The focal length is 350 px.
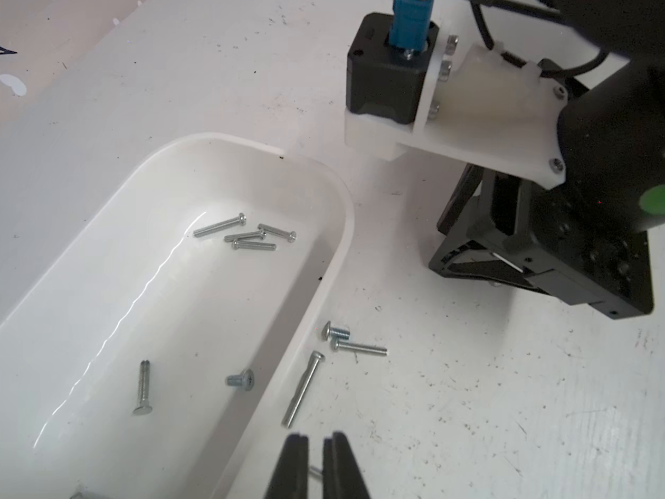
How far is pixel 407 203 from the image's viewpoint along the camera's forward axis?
0.278 metres

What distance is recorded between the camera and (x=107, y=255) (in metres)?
0.241

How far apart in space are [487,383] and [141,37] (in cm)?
56.6

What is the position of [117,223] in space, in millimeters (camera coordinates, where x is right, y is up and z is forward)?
(-151, 18, 241)

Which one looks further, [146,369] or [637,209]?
[146,369]

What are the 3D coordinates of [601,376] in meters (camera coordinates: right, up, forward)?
(0.148, -0.066, 0.205)

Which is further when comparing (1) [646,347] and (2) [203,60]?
(2) [203,60]

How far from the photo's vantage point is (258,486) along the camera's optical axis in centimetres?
19.6

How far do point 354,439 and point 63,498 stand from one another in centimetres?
17.6

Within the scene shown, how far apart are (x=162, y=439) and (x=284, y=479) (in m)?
0.178

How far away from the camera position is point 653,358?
0.678 ft

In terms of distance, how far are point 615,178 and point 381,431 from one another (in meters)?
0.158

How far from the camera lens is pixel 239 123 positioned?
0.356m

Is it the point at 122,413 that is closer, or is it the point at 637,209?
the point at 637,209

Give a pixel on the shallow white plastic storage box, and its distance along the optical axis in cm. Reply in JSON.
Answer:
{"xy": [223, 139], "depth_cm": 24.4}

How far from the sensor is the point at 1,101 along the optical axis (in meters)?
0.421

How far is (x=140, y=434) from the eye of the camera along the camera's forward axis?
0.216 meters

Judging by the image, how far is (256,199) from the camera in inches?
11.07
